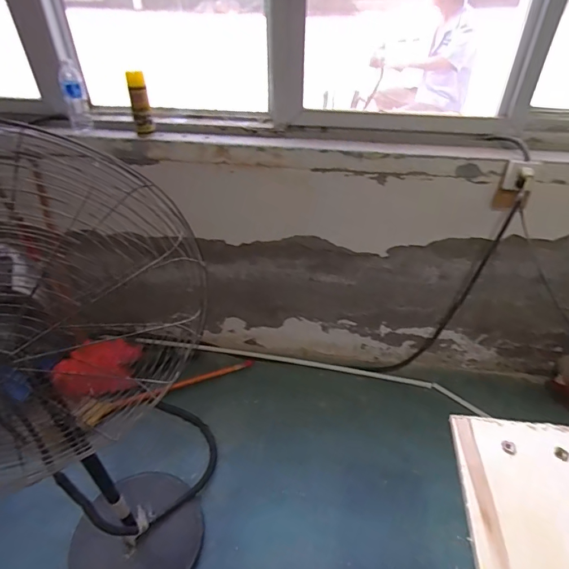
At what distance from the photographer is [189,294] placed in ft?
5.662

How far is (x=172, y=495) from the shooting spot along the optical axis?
1454mm

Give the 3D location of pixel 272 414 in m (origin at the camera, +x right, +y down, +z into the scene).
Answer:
(-0.048, 0.538, 1.750)

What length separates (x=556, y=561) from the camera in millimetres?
443

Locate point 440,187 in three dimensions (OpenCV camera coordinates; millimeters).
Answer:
(501, -314, 1358)

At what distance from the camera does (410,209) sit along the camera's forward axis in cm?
142.0

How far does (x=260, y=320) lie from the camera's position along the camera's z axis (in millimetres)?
1867

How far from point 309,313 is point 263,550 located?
2.917 ft

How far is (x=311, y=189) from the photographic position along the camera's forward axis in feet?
4.689

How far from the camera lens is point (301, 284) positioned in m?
1.725

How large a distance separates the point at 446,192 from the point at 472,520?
3.620 ft

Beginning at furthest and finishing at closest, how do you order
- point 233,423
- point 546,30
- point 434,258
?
point 233,423
point 434,258
point 546,30

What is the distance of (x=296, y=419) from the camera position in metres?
1.744

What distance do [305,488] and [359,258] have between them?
869 millimetres

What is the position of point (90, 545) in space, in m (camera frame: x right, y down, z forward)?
(-0.608, 0.818, 1.320)

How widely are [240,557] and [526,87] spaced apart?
1.700m

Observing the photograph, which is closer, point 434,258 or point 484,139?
point 484,139

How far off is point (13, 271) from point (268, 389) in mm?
1316

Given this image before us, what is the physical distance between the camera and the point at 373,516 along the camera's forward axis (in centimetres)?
144.6

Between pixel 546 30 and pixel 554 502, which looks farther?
pixel 546 30

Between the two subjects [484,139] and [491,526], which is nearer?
[491,526]

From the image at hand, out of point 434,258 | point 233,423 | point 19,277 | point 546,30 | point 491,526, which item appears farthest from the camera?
point 233,423

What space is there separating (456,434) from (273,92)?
1.165 meters
